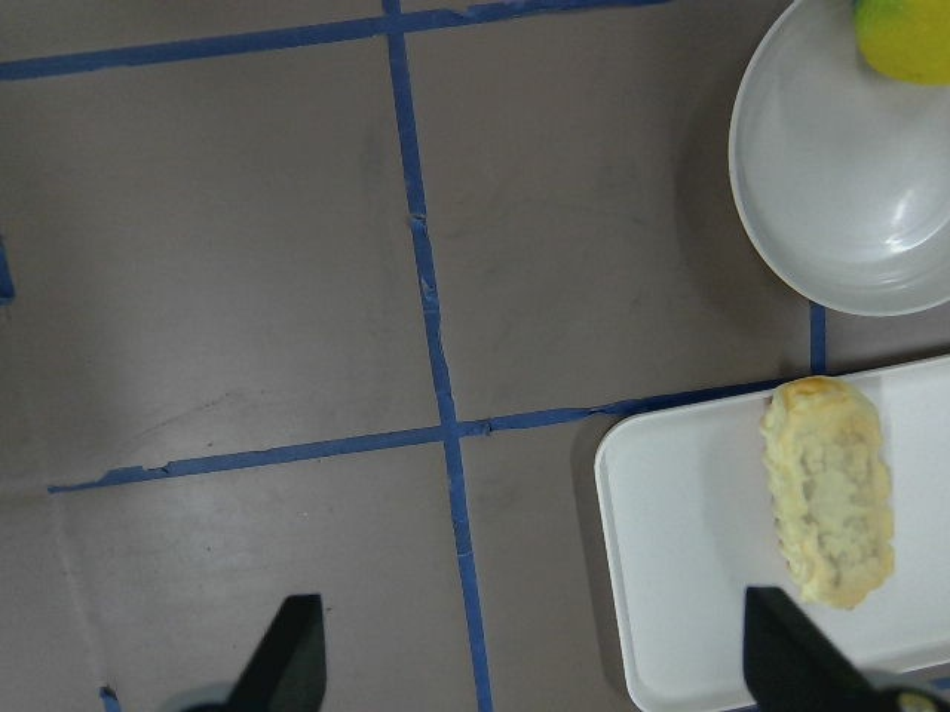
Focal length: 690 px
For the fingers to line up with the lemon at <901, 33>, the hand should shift 20.6 centimetres to the right.
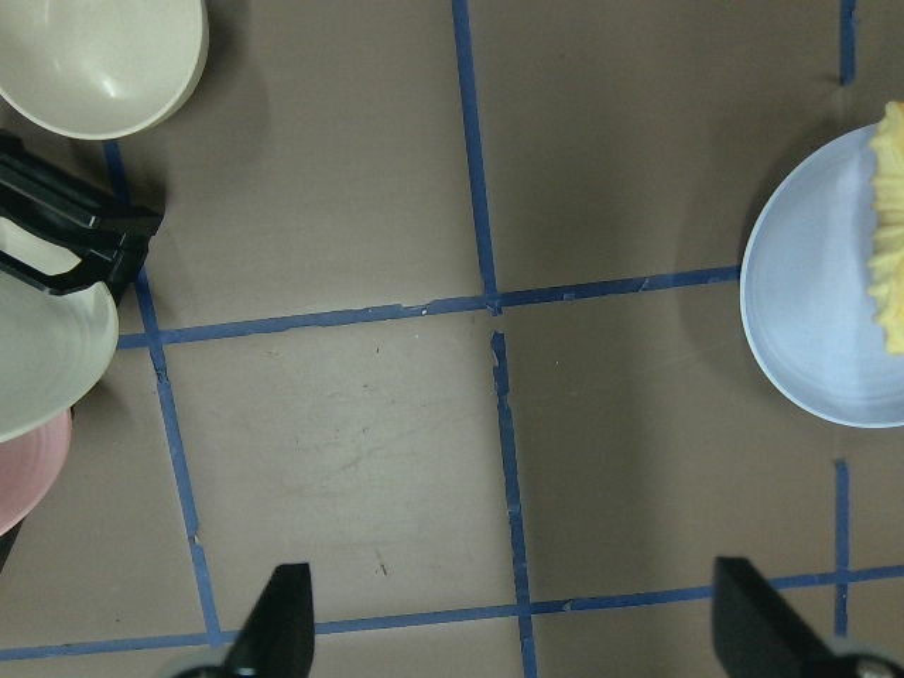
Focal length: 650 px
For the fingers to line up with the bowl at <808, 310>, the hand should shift 22.7 centimetres to the right.
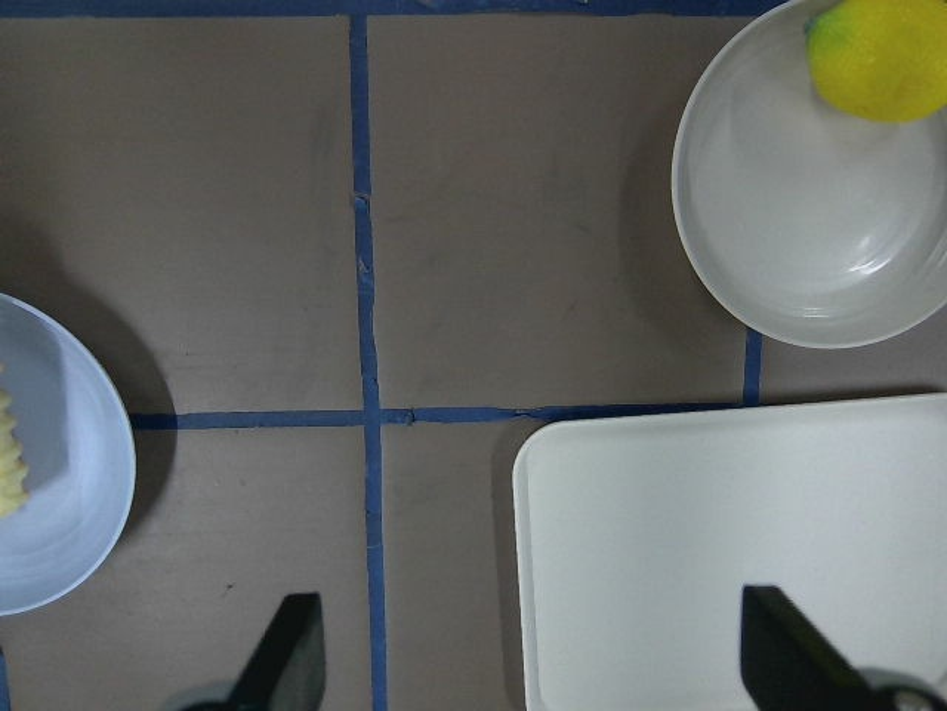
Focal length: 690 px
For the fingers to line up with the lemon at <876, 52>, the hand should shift 19.1 centimetres to the right.
